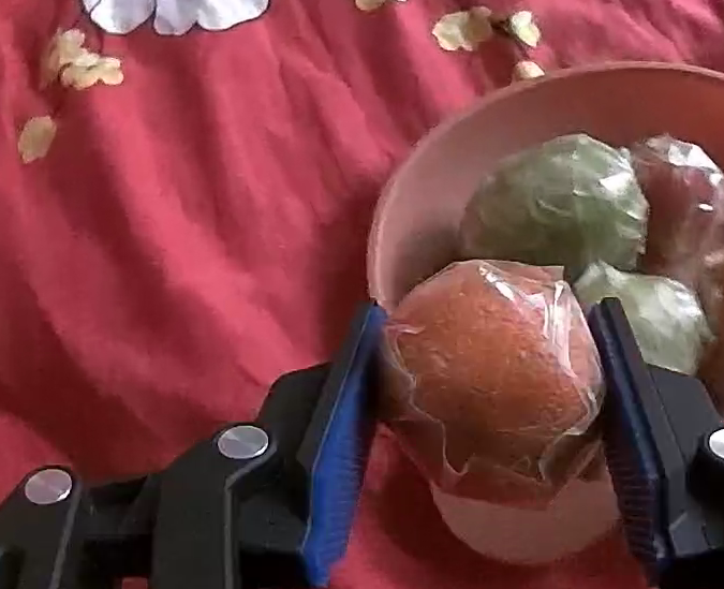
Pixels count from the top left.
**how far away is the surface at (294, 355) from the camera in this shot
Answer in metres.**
0.172

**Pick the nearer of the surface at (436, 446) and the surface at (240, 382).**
surface at (436, 446)

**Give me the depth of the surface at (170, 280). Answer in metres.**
0.175

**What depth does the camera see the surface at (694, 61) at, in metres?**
0.223

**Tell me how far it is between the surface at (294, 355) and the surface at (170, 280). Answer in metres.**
0.039

